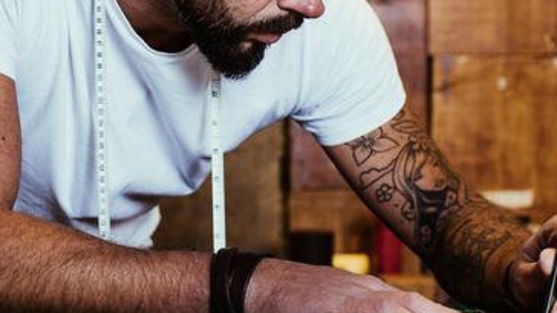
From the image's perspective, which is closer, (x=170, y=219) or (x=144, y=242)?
(x=144, y=242)

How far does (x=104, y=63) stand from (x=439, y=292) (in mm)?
1354

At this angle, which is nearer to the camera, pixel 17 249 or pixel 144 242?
pixel 17 249

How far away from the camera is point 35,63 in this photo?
1.84m

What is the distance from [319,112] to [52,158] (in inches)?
21.8

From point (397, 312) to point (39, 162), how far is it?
812mm

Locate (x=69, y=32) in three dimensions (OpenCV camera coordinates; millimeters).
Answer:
(-369, -219, 1866)

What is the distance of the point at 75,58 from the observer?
74.0 inches

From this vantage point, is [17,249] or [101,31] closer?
[17,249]

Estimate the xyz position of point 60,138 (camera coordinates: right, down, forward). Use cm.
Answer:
(-39, -3, 192)

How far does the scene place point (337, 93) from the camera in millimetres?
2155

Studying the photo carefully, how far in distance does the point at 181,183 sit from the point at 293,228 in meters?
1.09

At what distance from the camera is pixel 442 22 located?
314 cm

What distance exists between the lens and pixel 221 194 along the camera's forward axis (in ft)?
6.24

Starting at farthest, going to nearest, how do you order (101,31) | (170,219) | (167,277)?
(170,219) → (101,31) → (167,277)

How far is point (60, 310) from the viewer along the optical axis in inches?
60.5

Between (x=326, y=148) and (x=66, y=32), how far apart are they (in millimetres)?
639

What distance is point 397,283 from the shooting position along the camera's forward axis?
117 inches

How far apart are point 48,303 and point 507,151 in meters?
1.93

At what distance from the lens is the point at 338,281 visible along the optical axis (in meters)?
1.53

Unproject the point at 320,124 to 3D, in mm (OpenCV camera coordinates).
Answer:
(86, -66, 2186)

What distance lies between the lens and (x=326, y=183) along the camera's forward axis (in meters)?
3.15

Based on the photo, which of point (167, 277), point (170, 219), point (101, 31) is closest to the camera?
point (167, 277)
